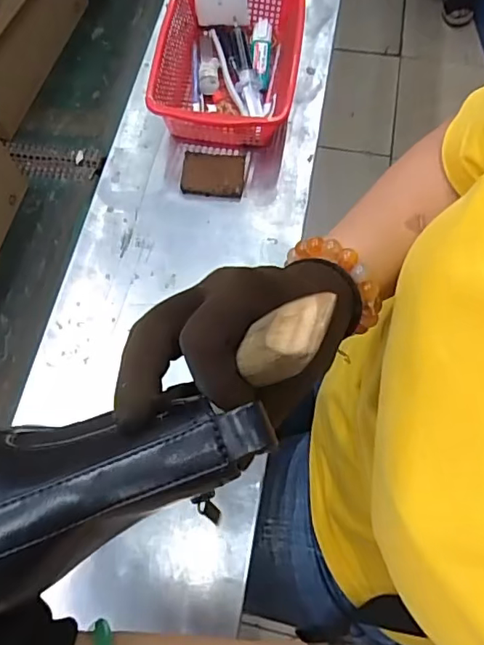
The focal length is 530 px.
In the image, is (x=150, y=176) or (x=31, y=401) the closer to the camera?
(x=31, y=401)

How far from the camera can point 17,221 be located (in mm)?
567

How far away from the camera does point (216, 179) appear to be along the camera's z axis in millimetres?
550

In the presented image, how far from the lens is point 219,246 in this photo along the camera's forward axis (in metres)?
0.537

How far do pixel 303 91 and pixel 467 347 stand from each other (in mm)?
466

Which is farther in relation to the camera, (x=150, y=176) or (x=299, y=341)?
(x=150, y=176)

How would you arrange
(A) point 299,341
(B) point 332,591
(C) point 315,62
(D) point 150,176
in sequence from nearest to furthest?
(A) point 299,341 → (B) point 332,591 → (D) point 150,176 → (C) point 315,62

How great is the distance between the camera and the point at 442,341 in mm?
251

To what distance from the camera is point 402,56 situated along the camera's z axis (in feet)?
5.272

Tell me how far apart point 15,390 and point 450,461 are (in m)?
0.394

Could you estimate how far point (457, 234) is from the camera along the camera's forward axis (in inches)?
10.39

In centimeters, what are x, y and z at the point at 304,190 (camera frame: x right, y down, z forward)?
(6.5, -14.6, 56.3)

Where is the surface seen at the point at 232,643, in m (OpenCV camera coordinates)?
(-0.007, 0.174, 0.305)

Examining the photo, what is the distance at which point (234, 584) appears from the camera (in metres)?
0.440

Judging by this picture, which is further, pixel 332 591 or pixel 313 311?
pixel 332 591

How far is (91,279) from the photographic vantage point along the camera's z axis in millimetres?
516

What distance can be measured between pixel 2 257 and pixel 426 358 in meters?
0.465

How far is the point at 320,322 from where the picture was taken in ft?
0.578

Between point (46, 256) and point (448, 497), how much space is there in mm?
451

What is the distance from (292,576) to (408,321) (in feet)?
1.030

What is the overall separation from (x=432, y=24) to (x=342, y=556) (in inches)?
68.04

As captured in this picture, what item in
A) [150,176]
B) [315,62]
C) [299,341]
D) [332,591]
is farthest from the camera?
[315,62]

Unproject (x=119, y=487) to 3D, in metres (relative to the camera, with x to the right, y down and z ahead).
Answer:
(-0.048, 0.062, 0.205)
